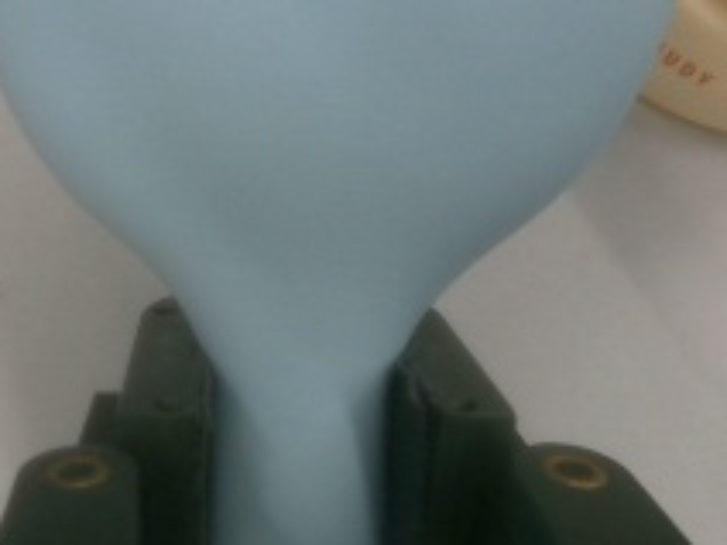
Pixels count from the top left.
1. I'd like the distance from the camera to the brush at (317, 149). (in cm)
6.1cm
2. Where along the depth axis is the spot at pixel (135, 87), counting from the camera? (in cm)
5.8cm
3. Less than 10cm between the lens and the spot at pixel (536, 413)?
no
4. How far from the spot at pixel (536, 413) is the spot at pixel (135, 87)? (in cm)
13.1cm
5. Does the spot at pixel (221, 536) appear closer to the camera than the spot at pixel (478, 327) in this picture?
yes
